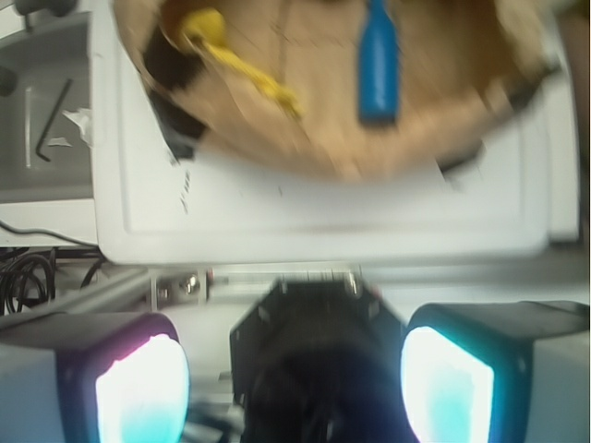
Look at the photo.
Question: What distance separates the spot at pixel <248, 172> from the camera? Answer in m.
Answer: I'd say 0.285 metres.

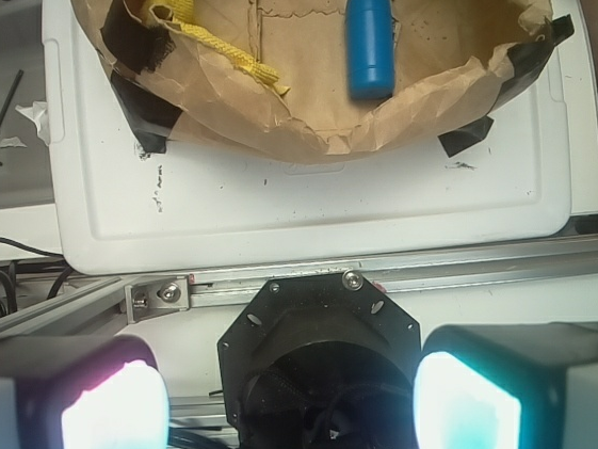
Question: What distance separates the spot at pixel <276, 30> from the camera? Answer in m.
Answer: I'd say 0.278 metres.

